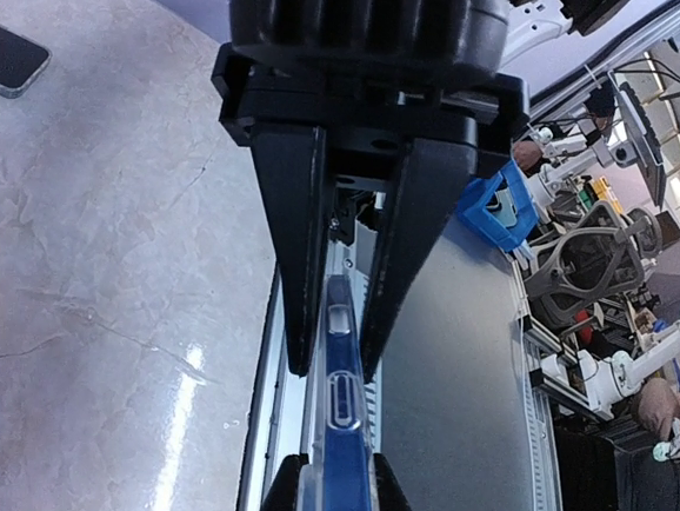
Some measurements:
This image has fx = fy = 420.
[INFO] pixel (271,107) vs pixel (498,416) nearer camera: pixel (271,107)
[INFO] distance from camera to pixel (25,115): 26 cm
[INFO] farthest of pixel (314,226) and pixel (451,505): pixel (451,505)
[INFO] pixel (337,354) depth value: 10 cm
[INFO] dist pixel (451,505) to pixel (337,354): 38 cm
